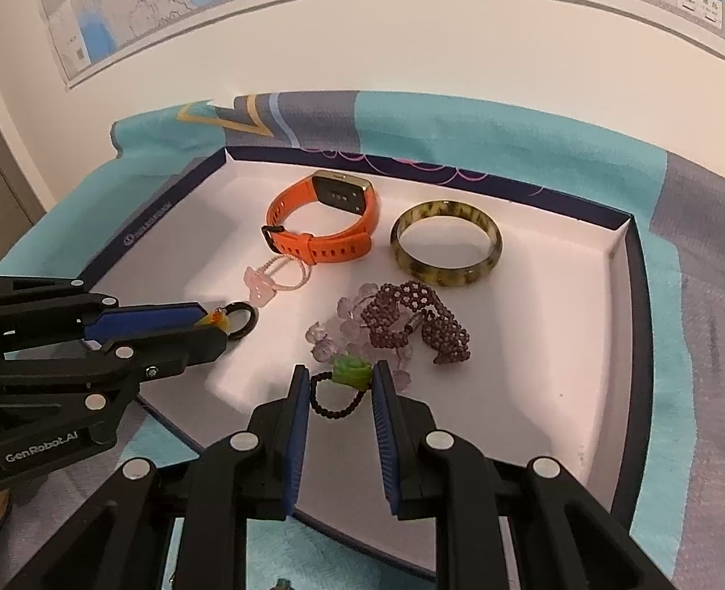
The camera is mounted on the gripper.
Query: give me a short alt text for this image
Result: Robot grippers picking jewelry from a white box
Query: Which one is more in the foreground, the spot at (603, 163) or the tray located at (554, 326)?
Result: The tray located at (554, 326) is the nearer one.
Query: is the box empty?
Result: no
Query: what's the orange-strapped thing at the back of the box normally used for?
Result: telling time or tracking fitness
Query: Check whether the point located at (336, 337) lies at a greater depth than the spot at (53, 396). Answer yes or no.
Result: yes
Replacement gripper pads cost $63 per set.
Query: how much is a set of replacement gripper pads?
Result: A set of replacement gripper pads costs $63.
